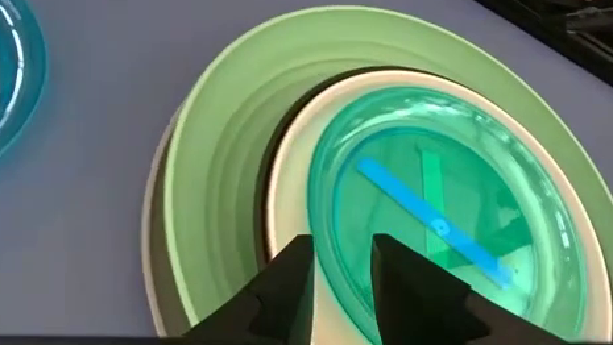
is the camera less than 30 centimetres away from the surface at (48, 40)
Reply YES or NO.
YES
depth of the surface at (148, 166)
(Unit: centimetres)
20.3 centimetres, roughly.
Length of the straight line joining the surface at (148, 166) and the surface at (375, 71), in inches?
The distance is about 5.0 inches.
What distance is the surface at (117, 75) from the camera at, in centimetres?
I'd estimate 21.9 centimetres.
